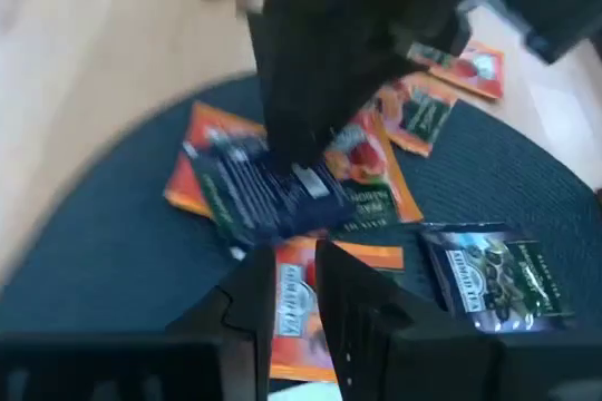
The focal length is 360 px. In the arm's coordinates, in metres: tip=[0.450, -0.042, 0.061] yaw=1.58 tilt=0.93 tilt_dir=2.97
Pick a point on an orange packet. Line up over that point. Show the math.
Orange packet: at (293, 301)
Spot straight below the gripper: (245, 312)
Offset right in the image ~ 0.022 m
Offset up in the image ~ 0.006 m
Image right, in the arm's axes = (cos(yaw), sin(yaw)) = (cos(1.58), sin(1.58)) = (-0.009, 1.000)
Image up, in the arm's axes = (-sin(yaw), cos(yaw)) = (-1.000, -0.009)
Move = offset right * image right + offset up * image up = 0.022 * (-0.009, 1.000) + 0.006 * (-1.000, -0.009) = (-0.006, 0.022) m
New position = tip + move = (0.450, -0.042) + (-0.006, 0.022) = (0.444, -0.020) m
Length of the move = sqrt((-0.006)**2 + 0.022**2) = 0.023 m
Already lined up (within 0.02 m)? 0.023 >= 0.02, so no
